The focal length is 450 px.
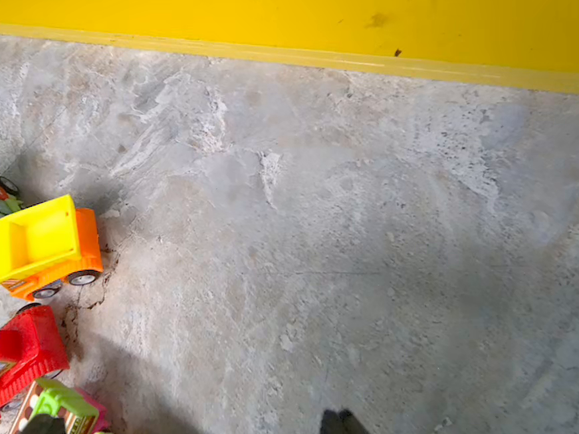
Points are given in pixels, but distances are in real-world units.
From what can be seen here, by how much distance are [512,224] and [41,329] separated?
0.18 metres

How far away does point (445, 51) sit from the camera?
0.607ft

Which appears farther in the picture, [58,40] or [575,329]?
[58,40]

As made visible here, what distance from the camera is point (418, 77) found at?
19.6cm

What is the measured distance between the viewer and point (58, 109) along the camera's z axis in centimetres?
22.3

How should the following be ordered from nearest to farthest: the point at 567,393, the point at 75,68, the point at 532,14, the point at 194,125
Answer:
the point at 567,393, the point at 532,14, the point at 194,125, the point at 75,68

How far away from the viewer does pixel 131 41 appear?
0.22 meters

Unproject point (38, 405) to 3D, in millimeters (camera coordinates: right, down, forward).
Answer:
(-90, 63, 149)

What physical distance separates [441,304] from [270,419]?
0.07 m

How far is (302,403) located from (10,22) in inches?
10.05

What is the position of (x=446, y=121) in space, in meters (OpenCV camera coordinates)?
(0.057, -0.035, 0.189)

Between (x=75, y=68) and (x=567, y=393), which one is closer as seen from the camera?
(x=567, y=393)

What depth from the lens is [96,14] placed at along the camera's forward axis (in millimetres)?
227

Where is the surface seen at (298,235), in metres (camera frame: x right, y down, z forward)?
(0.002, 0.006, 0.185)

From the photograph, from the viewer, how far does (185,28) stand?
0.21m

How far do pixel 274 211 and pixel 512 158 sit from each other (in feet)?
0.28

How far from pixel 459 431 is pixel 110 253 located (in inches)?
5.65

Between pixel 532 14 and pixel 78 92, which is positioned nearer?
pixel 532 14

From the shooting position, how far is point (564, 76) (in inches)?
7.03

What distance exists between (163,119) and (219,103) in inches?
1.13

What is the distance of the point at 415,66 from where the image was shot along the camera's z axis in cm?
19.0

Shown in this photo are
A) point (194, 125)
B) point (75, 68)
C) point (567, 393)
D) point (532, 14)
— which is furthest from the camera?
point (75, 68)

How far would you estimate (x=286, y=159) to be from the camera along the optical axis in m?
0.19
